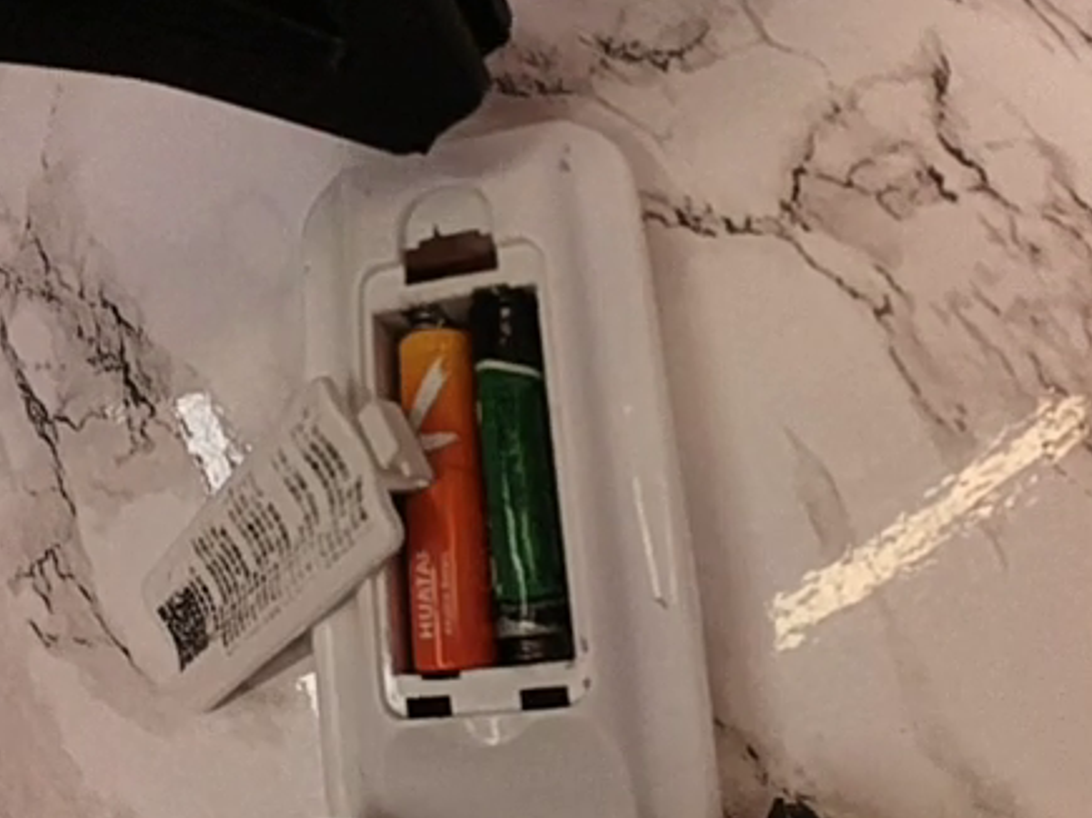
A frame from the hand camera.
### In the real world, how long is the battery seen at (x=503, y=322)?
My estimate is 0.045 m.

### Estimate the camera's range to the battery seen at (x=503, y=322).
It's 0.106 m away.

